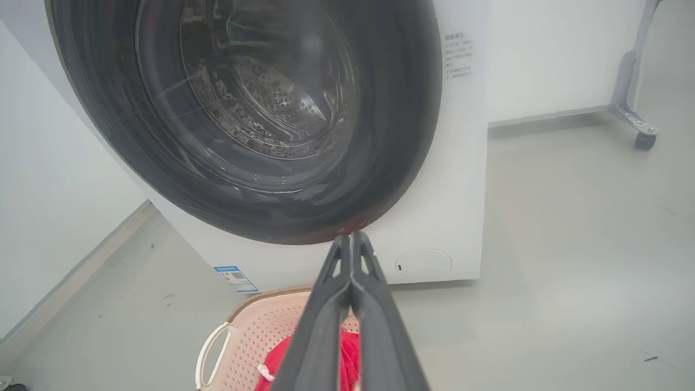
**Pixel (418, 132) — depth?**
30 cm.

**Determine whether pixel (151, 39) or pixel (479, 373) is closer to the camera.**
Pixel (151, 39).

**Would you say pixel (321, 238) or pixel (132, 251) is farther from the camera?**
Pixel (132, 251).

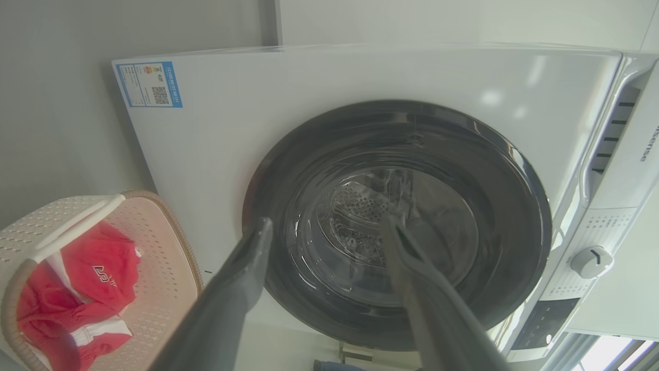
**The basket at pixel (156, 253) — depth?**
49 cm.

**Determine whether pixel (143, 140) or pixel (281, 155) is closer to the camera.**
Pixel (281, 155).

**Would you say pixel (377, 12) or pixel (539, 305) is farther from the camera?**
Pixel (377, 12).

